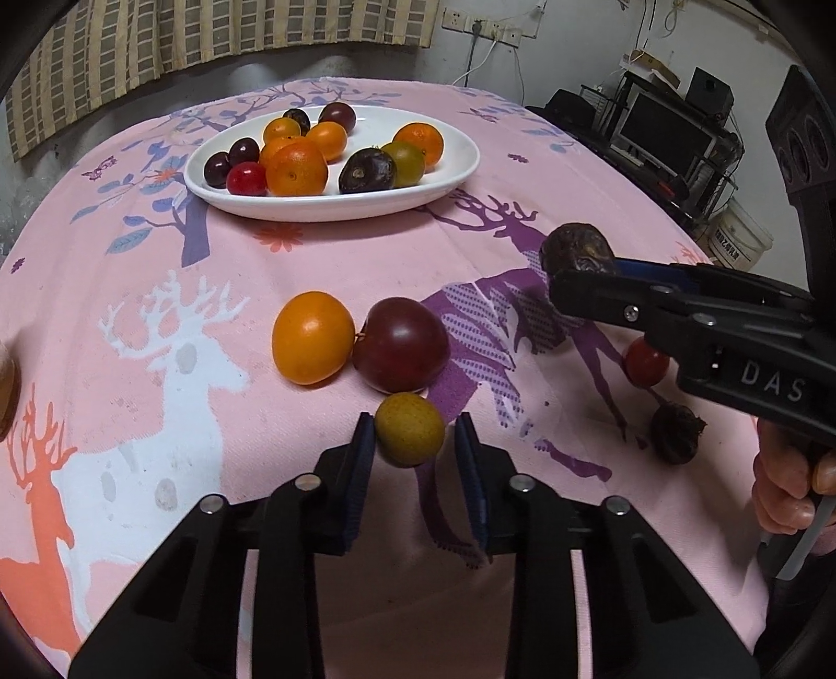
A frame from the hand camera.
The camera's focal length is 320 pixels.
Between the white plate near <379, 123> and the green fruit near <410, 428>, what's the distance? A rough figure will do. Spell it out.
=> Thirty-four centimetres
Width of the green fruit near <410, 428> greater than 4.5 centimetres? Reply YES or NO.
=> NO
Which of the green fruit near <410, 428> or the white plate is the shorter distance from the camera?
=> The green fruit
